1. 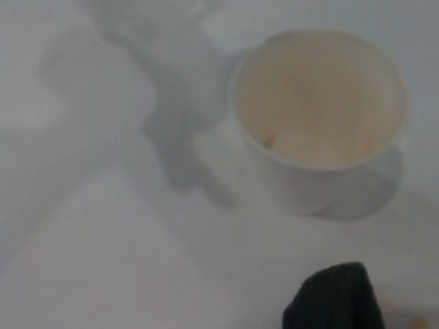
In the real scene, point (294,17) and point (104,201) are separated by 19.2cm, point to point.
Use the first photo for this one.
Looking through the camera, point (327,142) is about 26.1cm away.
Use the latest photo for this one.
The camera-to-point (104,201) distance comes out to 25.6cm.
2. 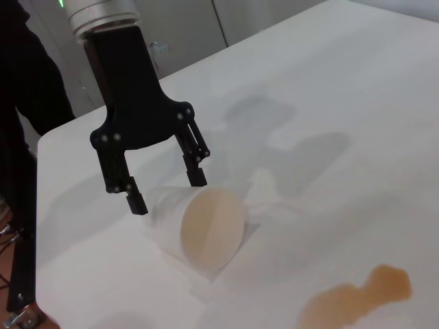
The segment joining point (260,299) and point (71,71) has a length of 163.8cm.
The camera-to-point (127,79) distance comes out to 29.6cm.
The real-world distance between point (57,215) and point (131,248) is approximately 14.0cm.
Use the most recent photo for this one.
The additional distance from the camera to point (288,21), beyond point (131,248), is 36.3cm.
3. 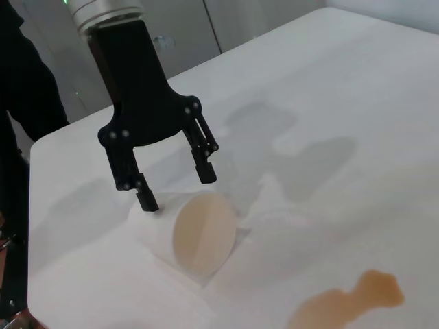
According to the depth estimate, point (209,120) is 59.3cm from the camera.
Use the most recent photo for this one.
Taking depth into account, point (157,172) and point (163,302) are 19.9cm apart.
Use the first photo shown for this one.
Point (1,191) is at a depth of 26.3cm.
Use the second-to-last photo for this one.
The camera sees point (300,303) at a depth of 31.4cm.
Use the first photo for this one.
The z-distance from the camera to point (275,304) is 22.6cm.
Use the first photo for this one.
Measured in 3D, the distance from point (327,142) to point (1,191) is 20.6cm.
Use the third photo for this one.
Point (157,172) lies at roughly 52.3cm from the camera.
